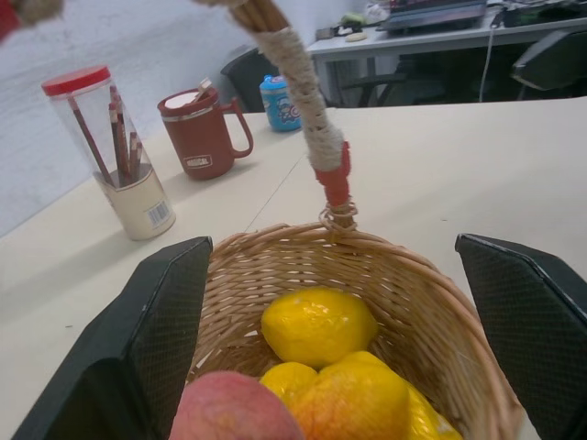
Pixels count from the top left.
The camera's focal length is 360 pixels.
Which one is closer up, the spot at pixel (513, 307) or the spot at pixel (66, 199)?
the spot at pixel (513, 307)
How much farther from the viewer is the spot at pixel (38, 303) than the spot at pixel (526, 279)?
31.4 cm
Let me know the depth of the spot at pixel (258, 302).
25.3 cm
Let me know the depth of the spot at pixel (238, 342).
25.7 cm
How far back from the lens is the spot at pixel (289, 352)?
23.2 cm
Distance from the spot at pixel (258, 302) to the spot at pixel (513, 307)?
19.3 cm
what is distance between the spot at pixel (238, 342) and the spot at pixel (66, 199)
50.5 cm
